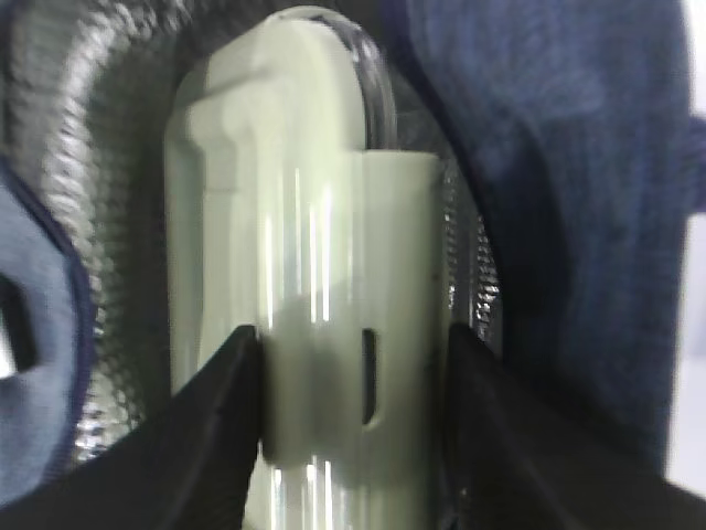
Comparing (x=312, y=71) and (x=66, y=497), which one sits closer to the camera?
(x=66, y=497)

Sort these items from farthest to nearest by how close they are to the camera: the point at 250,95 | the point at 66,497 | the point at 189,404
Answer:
the point at 250,95 > the point at 189,404 > the point at 66,497

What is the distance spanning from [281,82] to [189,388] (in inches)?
2.37

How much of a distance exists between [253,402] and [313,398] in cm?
1.1

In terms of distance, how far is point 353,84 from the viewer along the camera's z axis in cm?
10.2

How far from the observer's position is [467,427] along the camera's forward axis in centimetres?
9.4

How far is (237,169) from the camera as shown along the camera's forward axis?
124 millimetres

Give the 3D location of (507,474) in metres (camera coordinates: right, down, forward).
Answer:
(0.020, 0.030, 0.073)

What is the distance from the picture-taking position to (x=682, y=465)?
0.236 meters

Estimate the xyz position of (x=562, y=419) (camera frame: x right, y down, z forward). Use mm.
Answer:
(31, 26, 81)

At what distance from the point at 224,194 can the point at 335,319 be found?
5.1cm

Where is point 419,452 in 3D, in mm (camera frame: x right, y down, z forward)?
(12, 39, 104)

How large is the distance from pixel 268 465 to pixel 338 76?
7.8cm

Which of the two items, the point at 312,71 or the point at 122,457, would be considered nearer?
the point at 122,457

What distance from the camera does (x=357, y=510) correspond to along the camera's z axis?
0.101m

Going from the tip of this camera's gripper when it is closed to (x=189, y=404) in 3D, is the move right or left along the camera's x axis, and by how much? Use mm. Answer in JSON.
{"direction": "left", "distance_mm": 24}

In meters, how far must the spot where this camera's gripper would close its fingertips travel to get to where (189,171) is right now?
0.073

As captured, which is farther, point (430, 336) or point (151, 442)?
point (430, 336)

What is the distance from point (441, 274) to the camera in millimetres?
106

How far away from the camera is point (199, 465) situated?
0.069m

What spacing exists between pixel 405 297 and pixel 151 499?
0.054m

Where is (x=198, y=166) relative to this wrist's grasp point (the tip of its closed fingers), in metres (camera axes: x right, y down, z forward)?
(-0.042, -0.047, 0.028)

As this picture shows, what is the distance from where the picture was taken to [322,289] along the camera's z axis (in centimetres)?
10.0

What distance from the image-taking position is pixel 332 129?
9.9 centimetres

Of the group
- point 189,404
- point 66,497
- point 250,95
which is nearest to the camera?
point 66,497

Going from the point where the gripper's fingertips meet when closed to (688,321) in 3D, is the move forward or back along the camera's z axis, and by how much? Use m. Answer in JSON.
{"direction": "forward", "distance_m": 0.122}

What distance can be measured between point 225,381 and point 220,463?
0.014 metres
